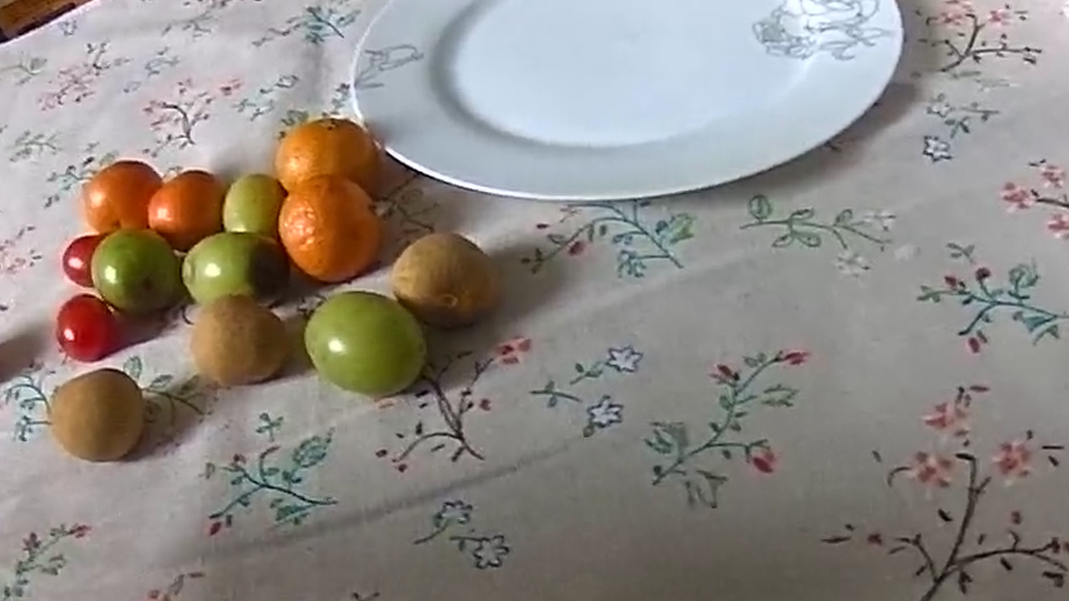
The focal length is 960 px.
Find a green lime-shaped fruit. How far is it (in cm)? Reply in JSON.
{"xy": [363, 342], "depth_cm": 24.9}
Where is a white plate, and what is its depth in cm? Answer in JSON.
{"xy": [619, 53], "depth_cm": 33.9}
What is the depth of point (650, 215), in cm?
28.3
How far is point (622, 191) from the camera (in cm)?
27.6
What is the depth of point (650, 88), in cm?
32.2
